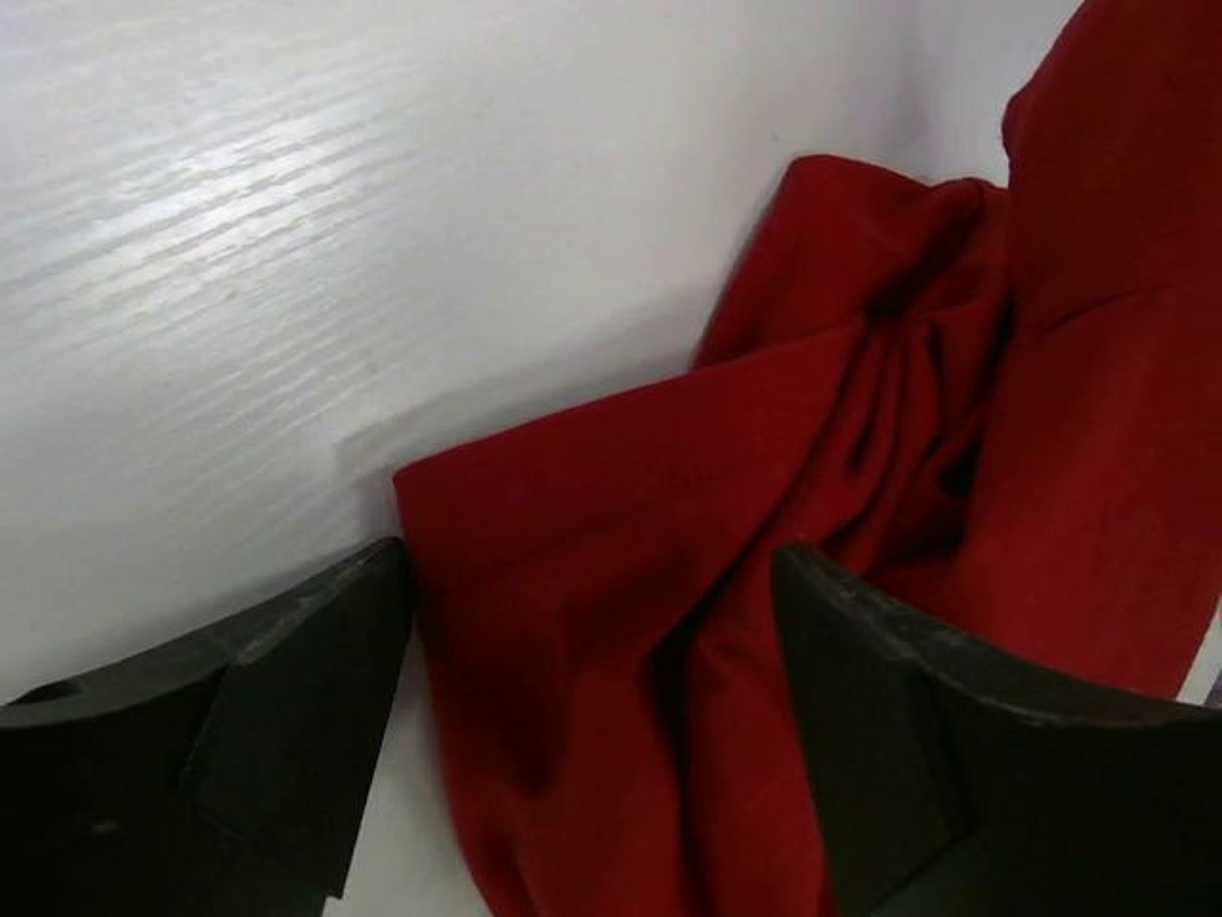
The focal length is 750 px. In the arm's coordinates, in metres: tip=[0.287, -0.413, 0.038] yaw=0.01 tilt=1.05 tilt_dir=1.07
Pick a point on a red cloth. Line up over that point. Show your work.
Red cloth: pixel (951, 386)
Spot straight below the gripper: (572, 548)
Offset right in the picture ≈ 0.095 m
Offset up in the picture ≈ 0.035 m
Picture right, in the arm's axes = (cos(yaw), sin(yaw)) = (cos(0.01), sin(0.01)) = (1.000, 0.010)
Picture up, in the arm's axes = (-sin(yaw), cos(yaw)) = (-0.010, 1.000)
Move = offset right · picture right + offset up · picture up = 0.095 · (1.000, 0.010) + 0.035 · (-0.010, 1.000) = (0.095, 0.036) m
Target = tip + move = (0.287, -0.413) + (0.095, 0.036) = (0.382, -0.377) m
Length of the move = √(0.095² + 0.036²) = 0.102 m
Already lined up (within 0.02 m)? 0.102 ≥ 0.02, so no
